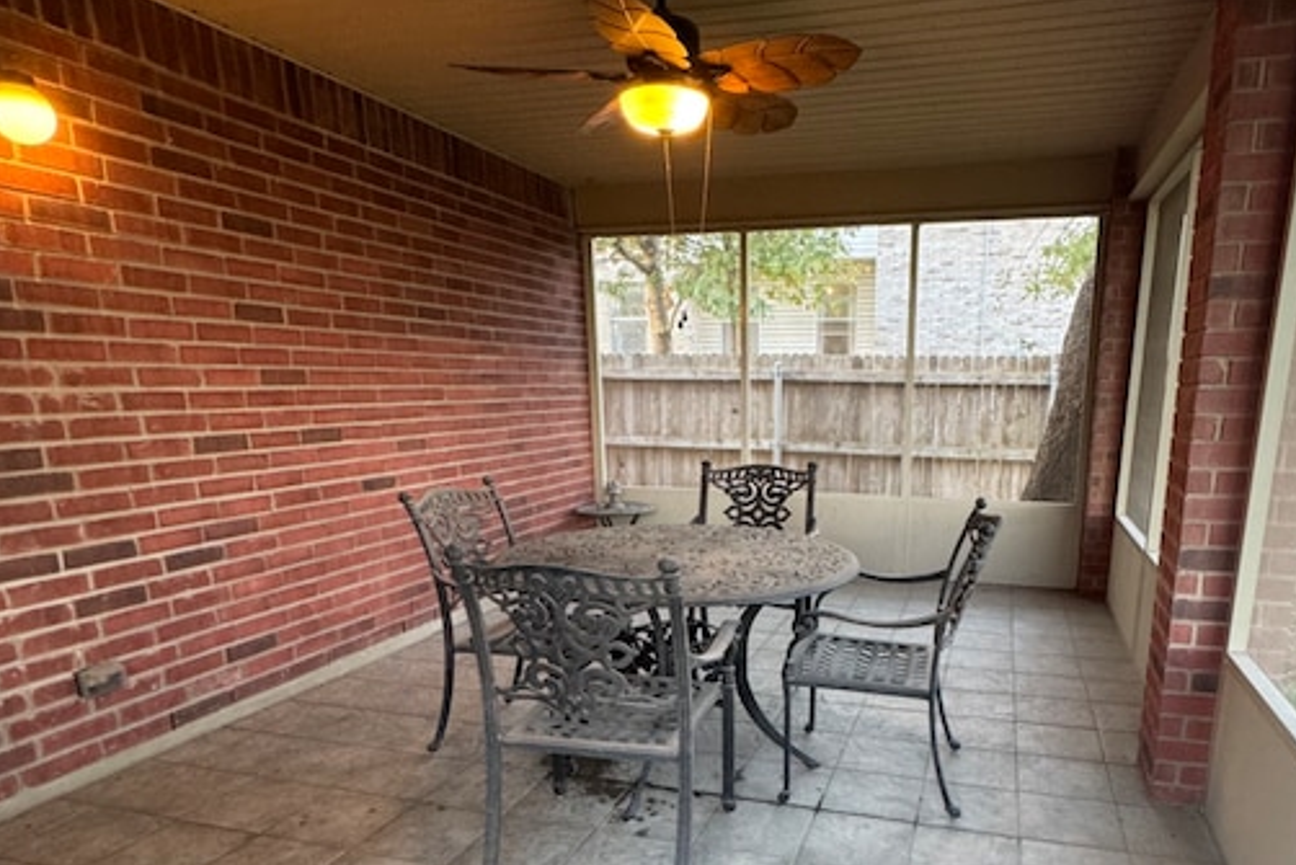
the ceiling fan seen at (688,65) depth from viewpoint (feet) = 9
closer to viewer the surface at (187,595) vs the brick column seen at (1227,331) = brick column seen at (1227,331)
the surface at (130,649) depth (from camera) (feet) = 10
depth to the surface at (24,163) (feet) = 9
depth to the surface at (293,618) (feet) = 12
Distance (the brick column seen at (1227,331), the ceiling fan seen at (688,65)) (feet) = 6
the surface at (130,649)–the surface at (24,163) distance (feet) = 5
